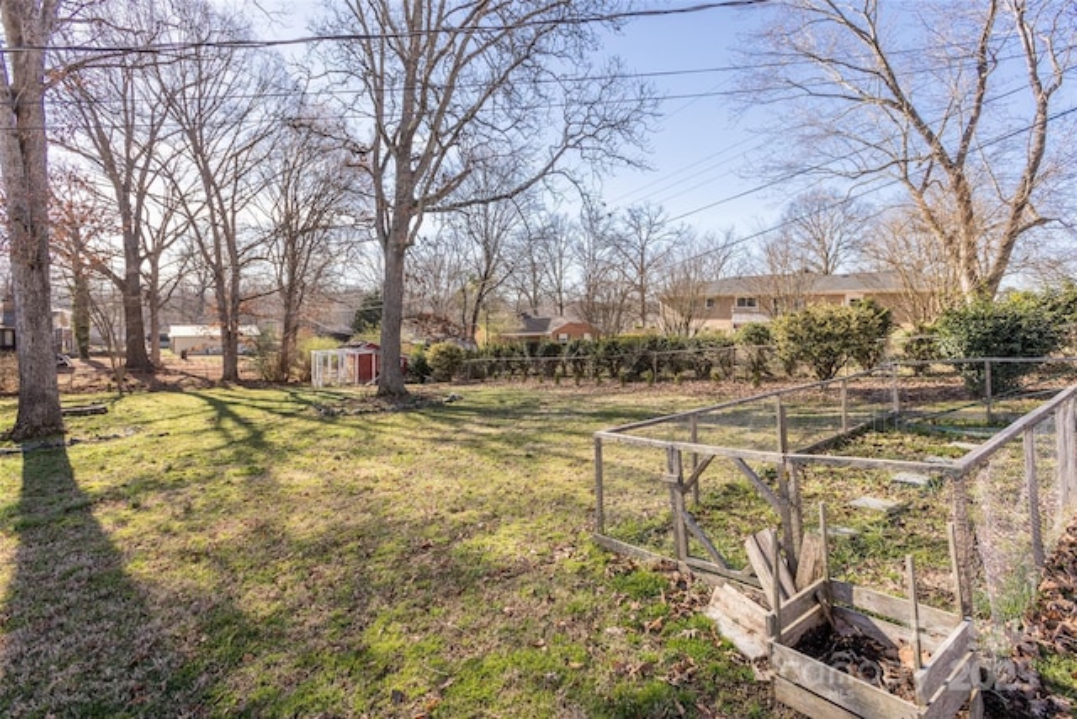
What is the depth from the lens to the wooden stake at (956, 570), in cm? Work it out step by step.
Edges: (949, 521), (961, 618)
Physical size across the view ≈ 38.2 cm
Size in pixels = √((961 - 949)² + (618 - 521)²) = 98 px
Focal length ≈ 520 px
Depth = focal length × physical size / size in pixels = 520 × 38.2 / 98 = 202.7 cm
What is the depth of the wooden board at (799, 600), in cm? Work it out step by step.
Edges: (779, 616), (824, 583)
Physical size across the view ≈ 26.0 cm
Size in pixels = √((824 - 779)² + (616 - 583)²) = 56 px
Depth = focal length × physical size / size in pixels = 520 × 26.0 / 56 = 241.4 cm
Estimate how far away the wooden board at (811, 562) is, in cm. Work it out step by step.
Edges: (814, 534), (806, 588)
Physical size across the view ≈ 27.4 cm
Size in pixels = √((814 - 806)² + (588 - 534)²) = 55 px
Depth = focal length × physical size / size in pixels = 520 × 27.4 / 55 = 259.1 cm
